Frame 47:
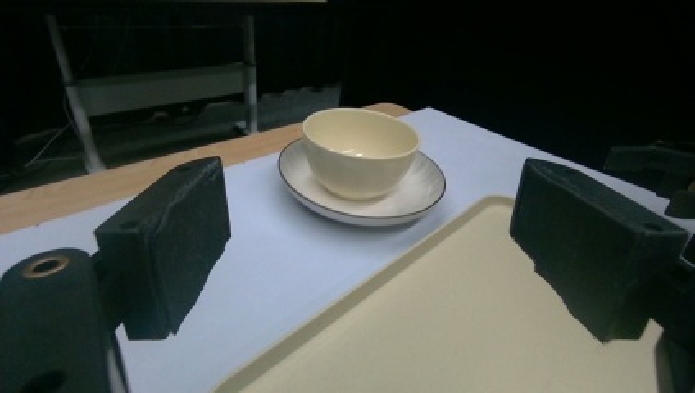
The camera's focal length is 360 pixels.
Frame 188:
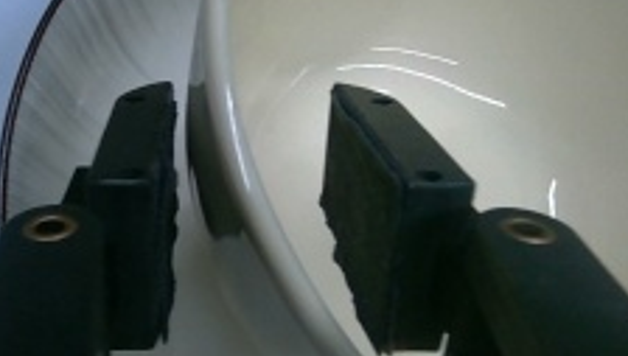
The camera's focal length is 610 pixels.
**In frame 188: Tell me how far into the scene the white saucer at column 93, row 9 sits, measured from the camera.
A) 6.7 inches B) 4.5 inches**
B) 4.5 inches

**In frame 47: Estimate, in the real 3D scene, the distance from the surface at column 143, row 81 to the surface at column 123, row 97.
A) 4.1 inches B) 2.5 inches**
A) 4.1 inches

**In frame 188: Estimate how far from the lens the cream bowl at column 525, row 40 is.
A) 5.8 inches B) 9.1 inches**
A) 5.8 inches

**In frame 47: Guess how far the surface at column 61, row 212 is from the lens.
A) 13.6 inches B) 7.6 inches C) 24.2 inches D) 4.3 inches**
A) 13.6 inches

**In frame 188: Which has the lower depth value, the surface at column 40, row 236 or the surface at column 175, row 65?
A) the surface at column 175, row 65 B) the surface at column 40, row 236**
B) the surface at column 40, row 236

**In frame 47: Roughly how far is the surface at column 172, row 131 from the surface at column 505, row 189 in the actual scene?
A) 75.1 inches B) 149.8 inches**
A) 75.1 inches

